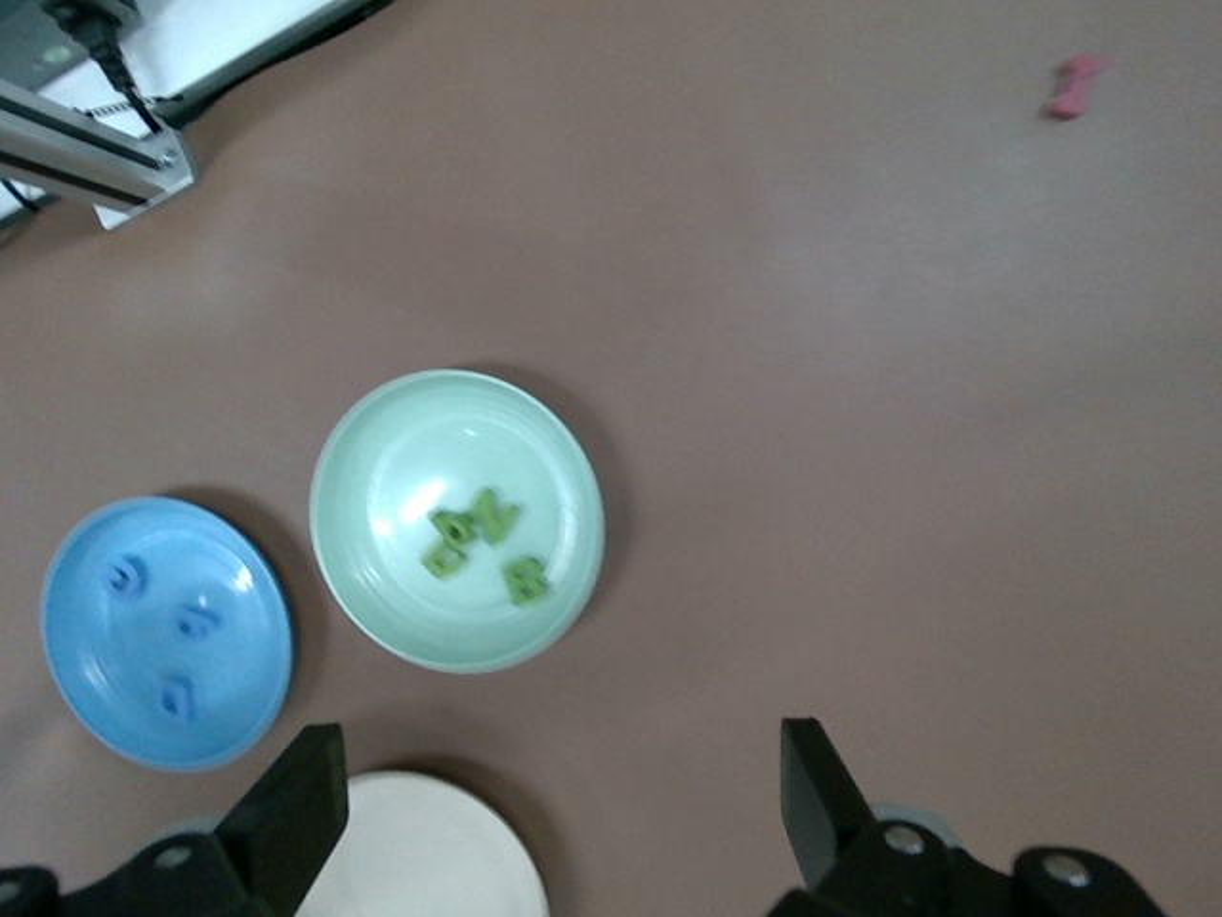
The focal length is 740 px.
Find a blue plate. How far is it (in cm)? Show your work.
Location: (167, 639)
Edge pixels: (69, 536), (264, 732)
Span in the image = √((264 − 69)² + (732 − 536)²) = 276 px
Actual span ≈ 20.0 cm
Depth = focal length × actual span / span in the image = 740 × 20.0 / 276 = 53.6 cm
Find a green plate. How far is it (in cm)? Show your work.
Location: (440, 438)
Edge pixels: (458, 371), (458, 671)
Span in the image = 671 − 371 = 300 px
Actual span ≈ 20.0 cm
Depth = focal length × actual span / span in the image = 740 × 20.0 / 300 = 49.3 cm
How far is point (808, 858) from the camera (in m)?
0.13
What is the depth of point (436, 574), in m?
0.51
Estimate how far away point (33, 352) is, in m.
0.55
